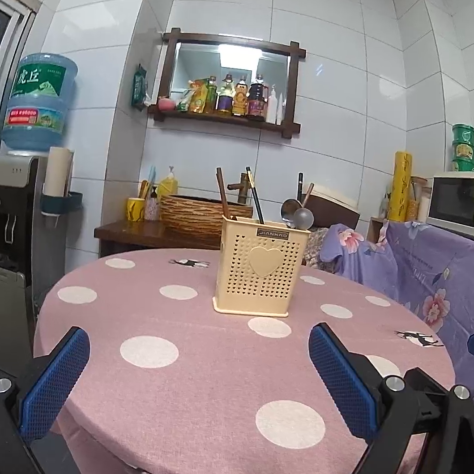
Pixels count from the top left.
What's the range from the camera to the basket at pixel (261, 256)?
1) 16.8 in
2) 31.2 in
1) 16.8 in
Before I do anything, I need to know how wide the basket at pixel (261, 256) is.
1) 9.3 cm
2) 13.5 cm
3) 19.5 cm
2) 13.5 cm
